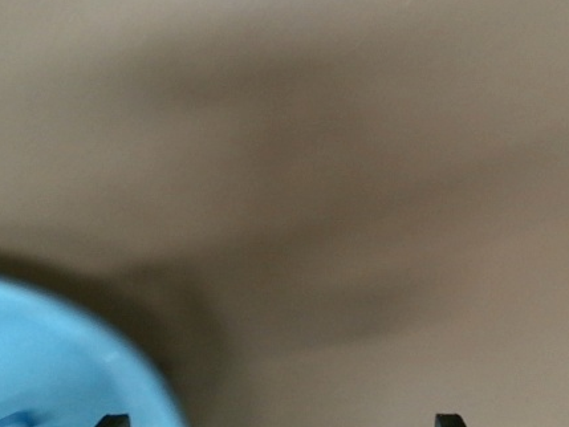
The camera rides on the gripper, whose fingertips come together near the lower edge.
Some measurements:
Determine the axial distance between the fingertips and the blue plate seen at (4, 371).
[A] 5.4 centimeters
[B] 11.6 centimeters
A
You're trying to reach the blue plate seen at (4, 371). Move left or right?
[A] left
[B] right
A
